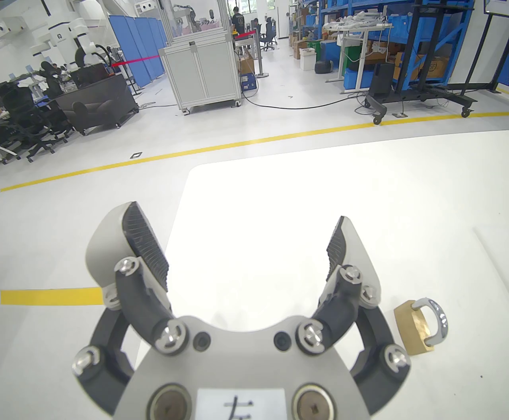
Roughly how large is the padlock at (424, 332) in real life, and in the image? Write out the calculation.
True size ≈ 4.8 cm
Opposite edges: (415, 301), (430, 350)
Size in pixels = √((430 − 415)² + (350 − 301)²) = 51 px
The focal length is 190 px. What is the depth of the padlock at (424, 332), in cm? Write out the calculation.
Distance = focal length × true size ÷ size in pixels = 190 × 4.8 ÷ 51 = 17.9 cm
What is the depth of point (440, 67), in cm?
207.4
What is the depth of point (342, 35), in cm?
248.7
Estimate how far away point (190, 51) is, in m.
2.39
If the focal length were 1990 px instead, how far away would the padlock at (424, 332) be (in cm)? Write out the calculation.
Distance = focal length × true size ÷ size in pixels = 1990 × 4.8 ÷ 51 = 187.3 cm
